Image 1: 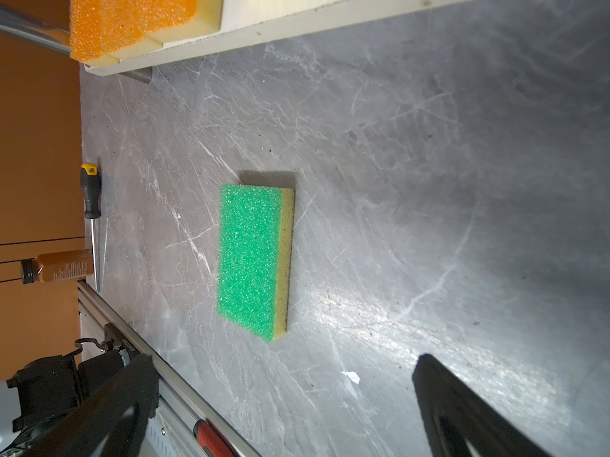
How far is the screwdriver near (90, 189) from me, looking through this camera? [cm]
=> 44.6 centimeters
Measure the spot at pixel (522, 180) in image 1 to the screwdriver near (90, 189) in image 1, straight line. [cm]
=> 59.4 centimeters
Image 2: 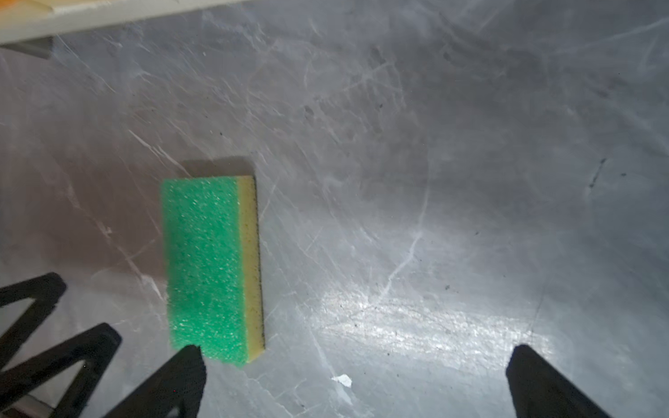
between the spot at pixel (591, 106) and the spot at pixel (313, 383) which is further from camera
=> the spot at pixel (313, 383)
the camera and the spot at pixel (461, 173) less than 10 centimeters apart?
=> no
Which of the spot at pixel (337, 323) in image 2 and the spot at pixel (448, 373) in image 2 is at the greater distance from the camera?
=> the spot at pixel (337, 323) in image 2
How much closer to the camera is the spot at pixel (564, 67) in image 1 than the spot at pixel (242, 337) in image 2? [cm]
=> 9.1 centimeters
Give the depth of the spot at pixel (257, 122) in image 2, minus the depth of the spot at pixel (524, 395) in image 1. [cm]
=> 6.9 centimeters
